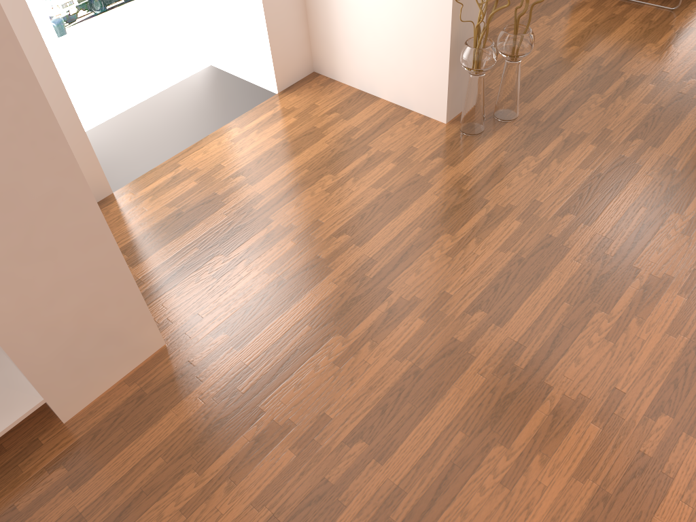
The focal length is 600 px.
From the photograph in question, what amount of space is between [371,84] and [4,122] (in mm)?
2574

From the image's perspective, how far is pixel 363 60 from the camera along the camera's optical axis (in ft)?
12.5

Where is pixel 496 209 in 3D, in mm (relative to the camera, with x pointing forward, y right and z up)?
(3095, 763, 267)

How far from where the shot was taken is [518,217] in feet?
9.97

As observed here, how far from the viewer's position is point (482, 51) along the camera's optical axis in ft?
10.4

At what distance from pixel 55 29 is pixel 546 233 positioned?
13.8 feet

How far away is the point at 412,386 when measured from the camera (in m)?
2.41

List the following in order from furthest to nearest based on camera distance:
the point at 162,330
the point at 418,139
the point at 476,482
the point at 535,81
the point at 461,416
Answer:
the point at 535,81
the point at 418,139
the point at 162,330
the point at 461,416
the point at 476,482

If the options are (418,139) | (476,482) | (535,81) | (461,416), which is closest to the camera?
(476,482)

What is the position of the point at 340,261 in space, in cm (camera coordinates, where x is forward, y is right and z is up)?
(292, -3, 0)

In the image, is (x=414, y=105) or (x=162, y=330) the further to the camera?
(x=414, y=105)

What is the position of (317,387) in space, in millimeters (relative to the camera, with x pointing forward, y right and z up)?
(2432, -122, -511)

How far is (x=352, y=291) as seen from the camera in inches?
109

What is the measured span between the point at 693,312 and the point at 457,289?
3.25 ft

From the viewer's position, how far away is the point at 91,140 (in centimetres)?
397

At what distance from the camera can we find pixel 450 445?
7.28 ft

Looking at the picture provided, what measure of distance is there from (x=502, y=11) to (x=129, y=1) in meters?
3.15

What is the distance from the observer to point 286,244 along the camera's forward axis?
119 inches

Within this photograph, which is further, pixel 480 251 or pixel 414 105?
pixel 414 105

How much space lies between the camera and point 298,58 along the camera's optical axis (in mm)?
4050

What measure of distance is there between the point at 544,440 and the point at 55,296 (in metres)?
1.82

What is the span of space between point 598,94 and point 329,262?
2135mm

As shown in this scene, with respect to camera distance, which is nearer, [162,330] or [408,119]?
[162,330]
